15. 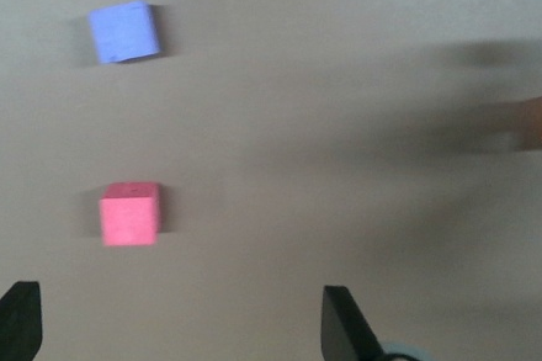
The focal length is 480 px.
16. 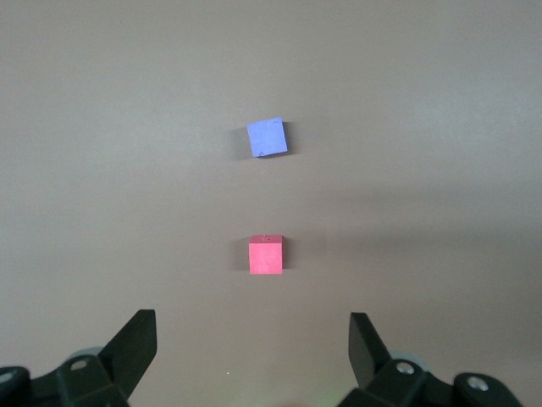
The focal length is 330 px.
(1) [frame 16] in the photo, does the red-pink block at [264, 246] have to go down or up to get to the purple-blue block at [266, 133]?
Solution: up
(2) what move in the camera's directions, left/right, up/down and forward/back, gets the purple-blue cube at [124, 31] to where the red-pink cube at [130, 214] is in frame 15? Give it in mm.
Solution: 1 mm right, then 207 mm down, then 42 mm forward
